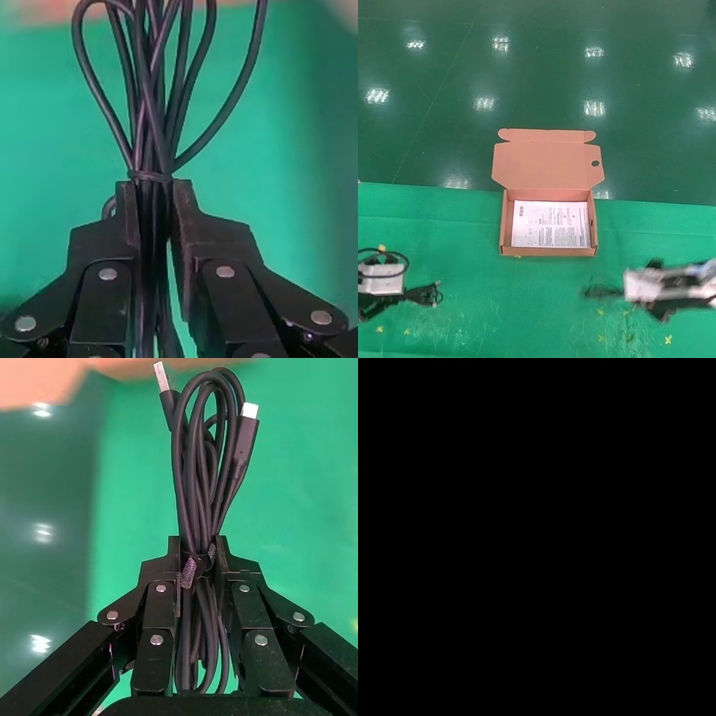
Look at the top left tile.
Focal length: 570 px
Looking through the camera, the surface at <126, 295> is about 0.11 m away.
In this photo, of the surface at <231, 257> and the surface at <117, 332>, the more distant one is the surface at <231, 257>.
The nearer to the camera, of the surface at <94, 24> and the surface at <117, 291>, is the surface at <117, 291>.
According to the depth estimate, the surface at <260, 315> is 0.10 m from the camera.
